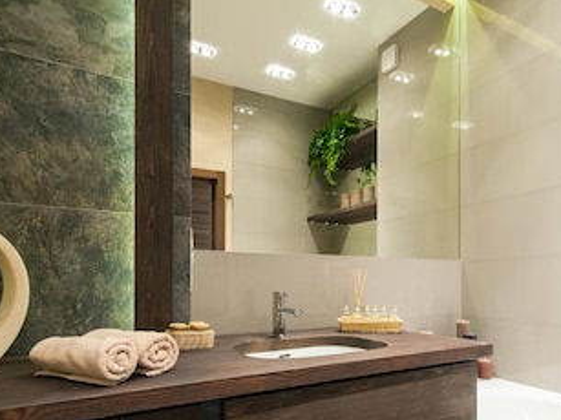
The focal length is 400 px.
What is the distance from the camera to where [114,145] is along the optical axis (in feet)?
4.54

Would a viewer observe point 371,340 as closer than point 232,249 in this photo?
Yes

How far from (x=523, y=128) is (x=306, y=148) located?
3.52 feet

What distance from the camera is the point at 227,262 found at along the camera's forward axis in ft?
5.17

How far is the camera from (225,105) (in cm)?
169

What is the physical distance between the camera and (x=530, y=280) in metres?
1.76

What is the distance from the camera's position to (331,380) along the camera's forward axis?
3.06 feet

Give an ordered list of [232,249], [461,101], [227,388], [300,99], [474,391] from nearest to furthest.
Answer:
[227,388] → [474,391] → [232,249] → [300,99] → [461,101]

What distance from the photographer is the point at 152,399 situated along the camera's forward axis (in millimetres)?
752

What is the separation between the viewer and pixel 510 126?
198 cm

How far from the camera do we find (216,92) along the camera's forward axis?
1677mm

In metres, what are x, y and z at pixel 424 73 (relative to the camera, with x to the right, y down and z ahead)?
(0.83, -0.73, 2.30)

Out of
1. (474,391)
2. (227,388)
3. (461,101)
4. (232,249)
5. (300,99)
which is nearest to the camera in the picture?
(227,388)

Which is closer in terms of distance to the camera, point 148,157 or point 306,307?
point 148,157

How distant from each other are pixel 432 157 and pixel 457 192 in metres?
0.25

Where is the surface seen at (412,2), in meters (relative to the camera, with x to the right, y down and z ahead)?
(0.71, -1.05, 2.23)

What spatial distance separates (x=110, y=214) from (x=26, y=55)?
485mm

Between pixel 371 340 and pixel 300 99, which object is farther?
pixel 300 99

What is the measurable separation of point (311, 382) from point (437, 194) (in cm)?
161

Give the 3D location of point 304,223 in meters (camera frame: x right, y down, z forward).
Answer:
(0.12, 0.08, 1.79)

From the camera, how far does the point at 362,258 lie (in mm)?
1868

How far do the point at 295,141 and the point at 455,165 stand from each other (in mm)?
1024

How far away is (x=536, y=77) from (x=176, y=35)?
1.61m
